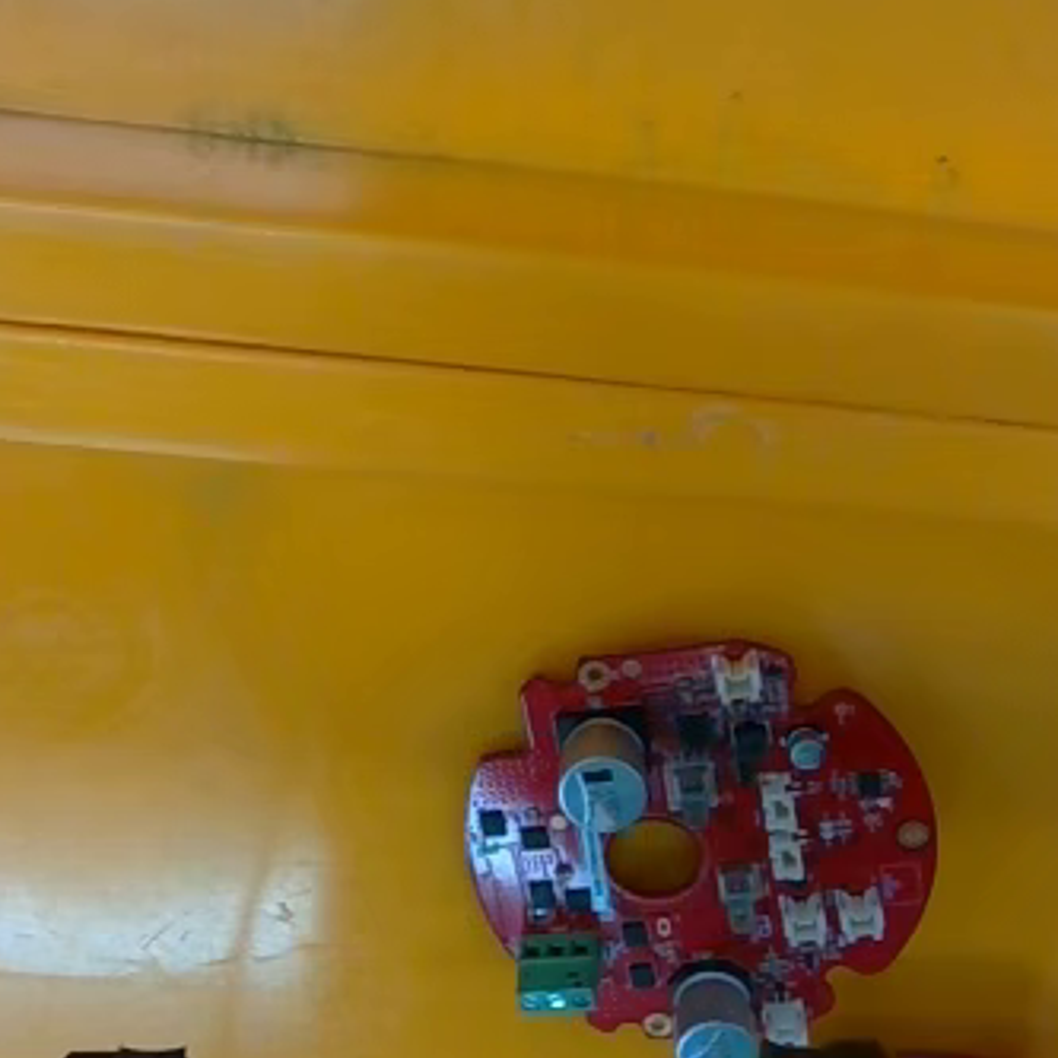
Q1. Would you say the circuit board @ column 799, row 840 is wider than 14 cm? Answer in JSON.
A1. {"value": false}

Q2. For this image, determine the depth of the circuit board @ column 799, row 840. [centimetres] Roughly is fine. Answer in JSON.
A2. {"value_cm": 24}

